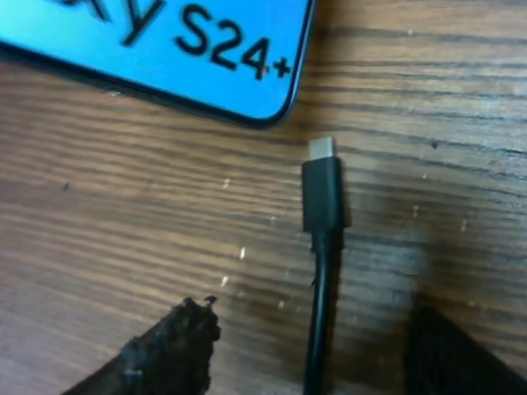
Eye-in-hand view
If a crop box centered on the charger were slid until it was centered on the phone, would it slide left or right? Left
Suppose a depth sensor read the charger as exactly as far away as the phone, and the reading for the phone was accurate. Was the reading for the charger too high or too low? Too low
Were the wrist camera rolled upside down about its lens axis, would the charger show up to the right or left of the phone? Left
Would a student be correct in claiming the camera is closer to the charger than to the phone? No
